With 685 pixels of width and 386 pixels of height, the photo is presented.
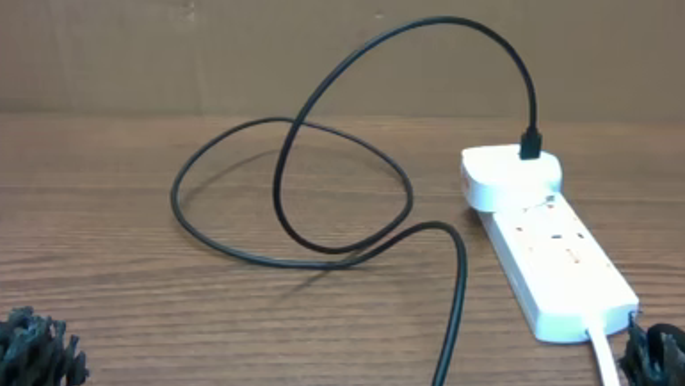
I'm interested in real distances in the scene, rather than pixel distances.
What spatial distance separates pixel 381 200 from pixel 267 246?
10.6cm

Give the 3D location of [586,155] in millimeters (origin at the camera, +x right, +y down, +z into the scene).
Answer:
(234, -36, 544)

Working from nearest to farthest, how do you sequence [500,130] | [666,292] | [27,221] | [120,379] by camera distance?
1. [120,379]
2. [666,292]
3. [27,221]
4. [500,130]

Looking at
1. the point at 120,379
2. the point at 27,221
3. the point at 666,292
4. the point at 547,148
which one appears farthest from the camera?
the point at 547,148

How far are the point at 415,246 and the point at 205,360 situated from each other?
16.7 cm

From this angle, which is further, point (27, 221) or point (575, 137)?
point (575, 137)

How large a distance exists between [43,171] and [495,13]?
0.45 metres

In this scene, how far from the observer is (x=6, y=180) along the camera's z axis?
1.693 feet

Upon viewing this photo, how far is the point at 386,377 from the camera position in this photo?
32.4 centimetres

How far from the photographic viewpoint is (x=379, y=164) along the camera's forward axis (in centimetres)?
53.4

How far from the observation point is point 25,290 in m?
0.39

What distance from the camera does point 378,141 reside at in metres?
0.57

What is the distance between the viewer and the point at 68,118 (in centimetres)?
63.2

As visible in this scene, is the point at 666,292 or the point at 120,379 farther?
the point at 666,292

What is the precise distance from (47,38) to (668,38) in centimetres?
64.7

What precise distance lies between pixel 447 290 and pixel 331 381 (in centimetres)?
10.3

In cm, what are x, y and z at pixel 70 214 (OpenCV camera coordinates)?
(-21.5, 1.6, 46.6)

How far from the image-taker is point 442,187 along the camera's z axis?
0.49 meters

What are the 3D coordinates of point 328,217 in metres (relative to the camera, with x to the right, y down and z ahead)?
(-0.010, 0.019, 0.459)

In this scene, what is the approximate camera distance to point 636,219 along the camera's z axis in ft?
1.48

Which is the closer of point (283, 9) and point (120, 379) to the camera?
point (120, 379)

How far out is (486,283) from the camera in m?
0.39

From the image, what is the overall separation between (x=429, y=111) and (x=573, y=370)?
0.35 m
